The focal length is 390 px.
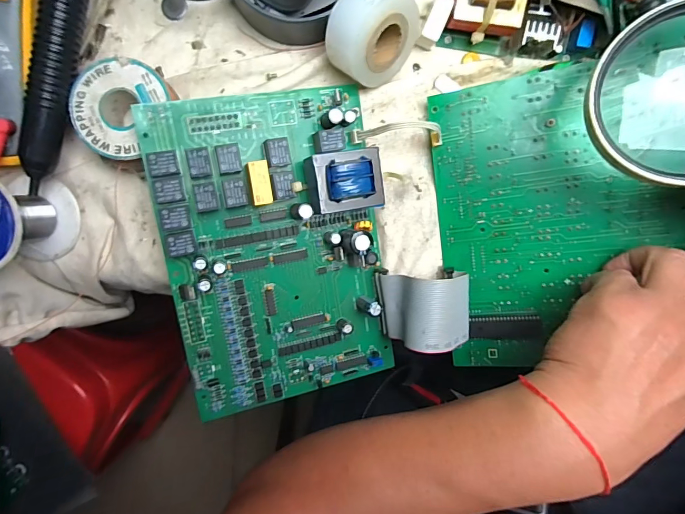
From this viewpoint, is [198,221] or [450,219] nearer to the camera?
[198,221]

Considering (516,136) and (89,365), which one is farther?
(89,365)

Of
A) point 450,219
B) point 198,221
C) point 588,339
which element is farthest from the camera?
point 450,219

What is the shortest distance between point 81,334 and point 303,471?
0.453 meters

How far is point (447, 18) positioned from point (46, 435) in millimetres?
619

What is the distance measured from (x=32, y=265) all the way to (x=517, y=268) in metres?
0.380

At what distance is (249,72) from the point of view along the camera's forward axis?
0.969 ft

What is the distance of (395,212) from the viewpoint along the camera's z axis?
31.2 cm

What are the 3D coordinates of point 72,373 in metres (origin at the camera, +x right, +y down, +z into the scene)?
(-0.371, 0.159, 0.515)

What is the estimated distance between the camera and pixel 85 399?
1.686ft

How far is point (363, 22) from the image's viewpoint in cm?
25.3

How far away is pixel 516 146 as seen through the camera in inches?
11.51

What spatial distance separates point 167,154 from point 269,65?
0.363 feet

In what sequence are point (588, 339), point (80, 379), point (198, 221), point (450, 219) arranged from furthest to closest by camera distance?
point (80, 379), point (450, 219), point (198, 221), point (588, 339)

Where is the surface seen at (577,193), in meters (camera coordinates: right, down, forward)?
(0.164, -0.045, 0.290)

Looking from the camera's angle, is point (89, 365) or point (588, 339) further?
point (89, 365)

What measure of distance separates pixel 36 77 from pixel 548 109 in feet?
1.133

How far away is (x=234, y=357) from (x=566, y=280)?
0.834 ft

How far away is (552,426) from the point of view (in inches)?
8.39

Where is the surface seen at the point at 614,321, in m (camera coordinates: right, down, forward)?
(0.147, 0.035, 0.224)

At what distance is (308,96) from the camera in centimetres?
28.6

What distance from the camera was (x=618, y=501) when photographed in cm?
39.7

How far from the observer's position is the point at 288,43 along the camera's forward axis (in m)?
0.302
